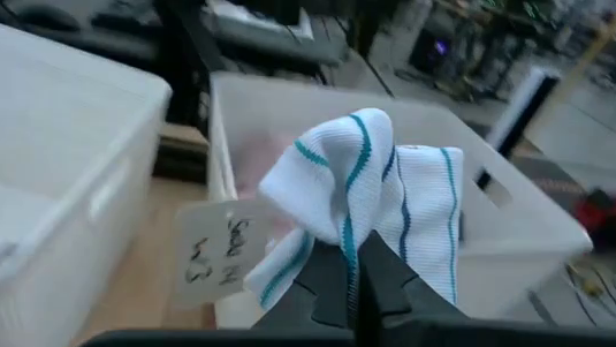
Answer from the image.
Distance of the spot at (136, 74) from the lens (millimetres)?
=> 414 mm
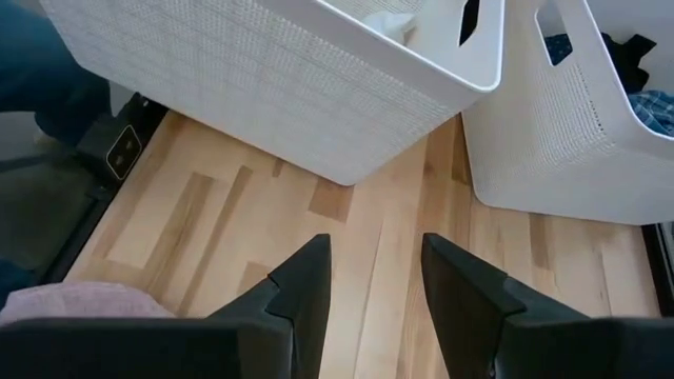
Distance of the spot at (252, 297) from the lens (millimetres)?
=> 65 mm
